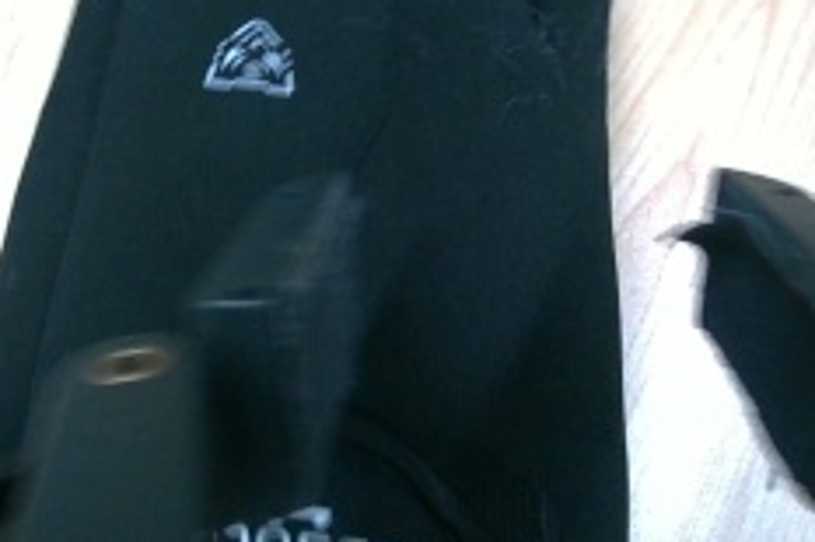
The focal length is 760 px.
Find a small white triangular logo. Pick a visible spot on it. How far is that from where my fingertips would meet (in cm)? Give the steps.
Where the fingertips would meet: pixel (547, 258), depth ≈ 11.2 cm
Small white triangular logo: pixel (250, 68), depth ≈ 15.4 cm
Ahead = object depth - fingertip depth = 15.4 - 11.2 = 4.2 cm
Right of the fingertips ≈ -5.6 cm
Down from the fingertips ≈ -3.8 cm
Total distance = sqrt(ahead^2 + right^2 + down^2) = sqrt(4.2^2 + (-5.6)^2 + (-3.8)^2) = 8.0 cm
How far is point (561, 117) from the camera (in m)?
0.16
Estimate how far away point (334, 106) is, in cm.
15.3
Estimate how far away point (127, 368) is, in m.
0.07
